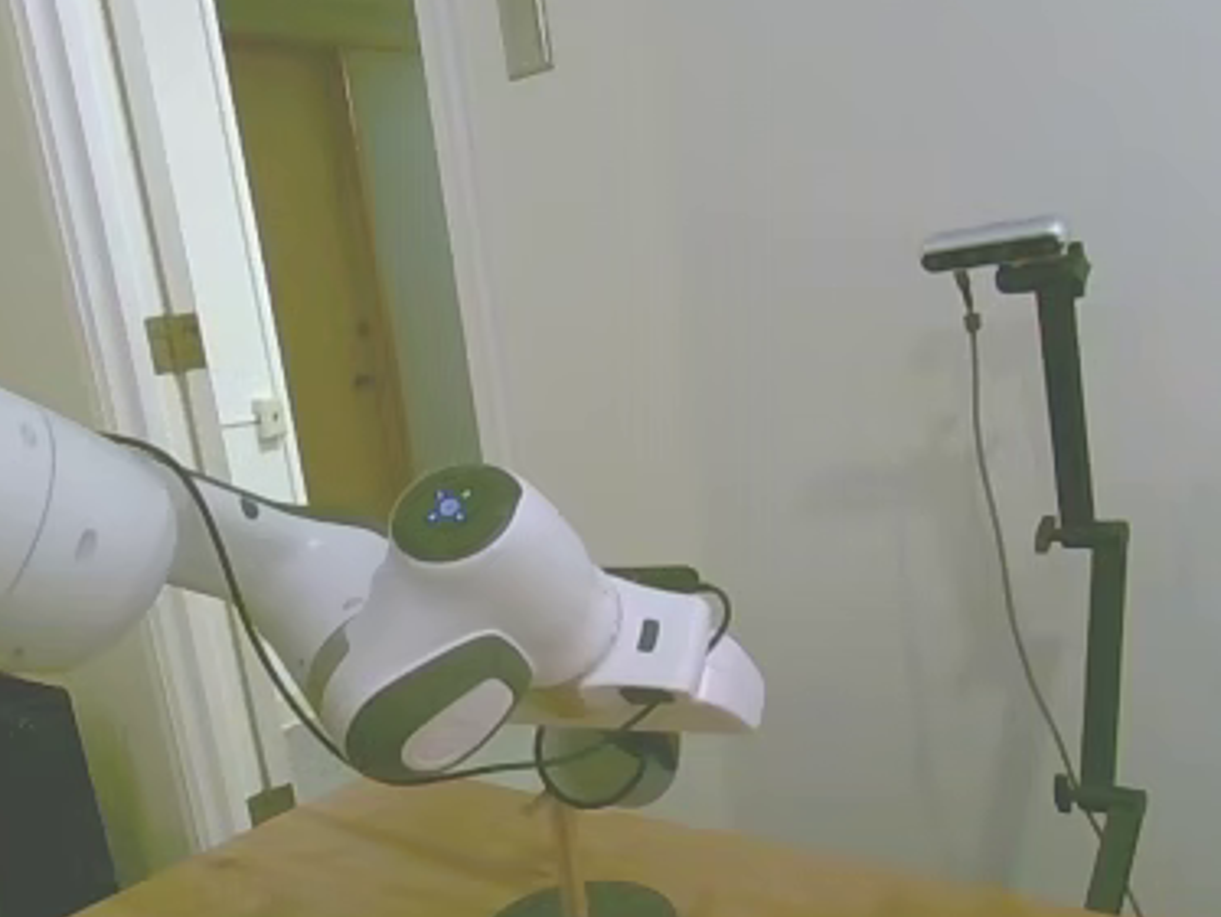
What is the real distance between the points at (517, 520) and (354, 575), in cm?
11.6
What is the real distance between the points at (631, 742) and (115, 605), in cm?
43.8
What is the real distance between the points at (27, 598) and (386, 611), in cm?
20.6
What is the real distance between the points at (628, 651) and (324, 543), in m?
0.187
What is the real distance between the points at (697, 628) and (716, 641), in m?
0.026
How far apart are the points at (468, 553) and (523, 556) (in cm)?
3.0
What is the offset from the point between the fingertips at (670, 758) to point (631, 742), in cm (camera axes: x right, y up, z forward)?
-3.0, 1.6, -4.6
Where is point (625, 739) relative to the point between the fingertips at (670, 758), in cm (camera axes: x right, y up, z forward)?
-3.5, 1.9, -5.0
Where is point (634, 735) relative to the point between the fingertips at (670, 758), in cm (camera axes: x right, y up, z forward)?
-2.9, 2.2, -5.9
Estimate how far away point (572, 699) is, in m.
0.763
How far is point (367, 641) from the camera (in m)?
0.681
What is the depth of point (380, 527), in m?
0.771
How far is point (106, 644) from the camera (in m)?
0.546
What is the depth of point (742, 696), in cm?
78.7
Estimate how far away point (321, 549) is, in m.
0.736
